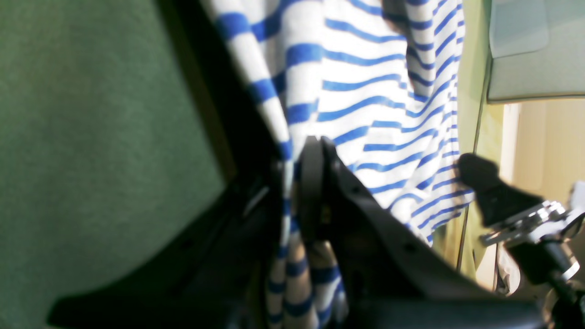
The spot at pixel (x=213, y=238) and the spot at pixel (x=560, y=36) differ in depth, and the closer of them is the spot at pixel (x=213, y=238).
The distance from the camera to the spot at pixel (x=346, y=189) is 8.4 centimetres.
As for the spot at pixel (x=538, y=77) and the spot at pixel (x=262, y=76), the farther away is the spot at pixel (x=538, y=77).
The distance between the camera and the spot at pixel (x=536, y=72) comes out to 46.6 centimetres.
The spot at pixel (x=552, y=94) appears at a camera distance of 44.7 centimetres.
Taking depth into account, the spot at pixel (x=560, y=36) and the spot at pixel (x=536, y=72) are 7.8 centimetres apart.
